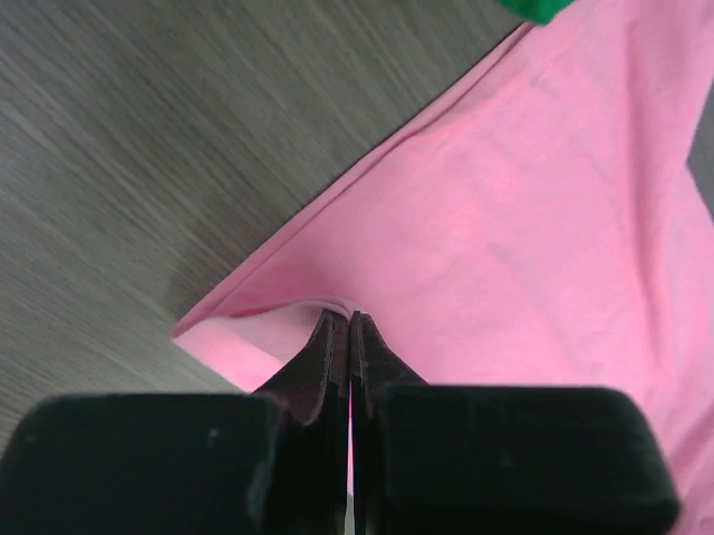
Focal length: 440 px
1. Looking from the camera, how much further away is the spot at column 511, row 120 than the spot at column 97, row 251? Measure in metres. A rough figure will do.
About 0.05 metres
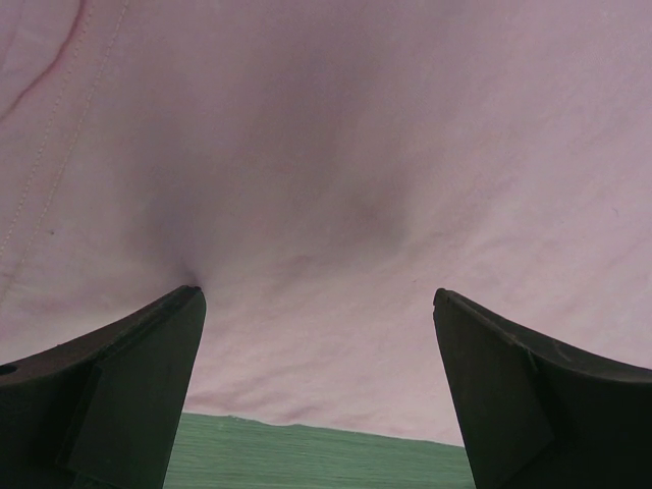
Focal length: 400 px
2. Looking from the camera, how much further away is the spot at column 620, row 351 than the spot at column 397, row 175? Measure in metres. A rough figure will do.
About 0.11 metres
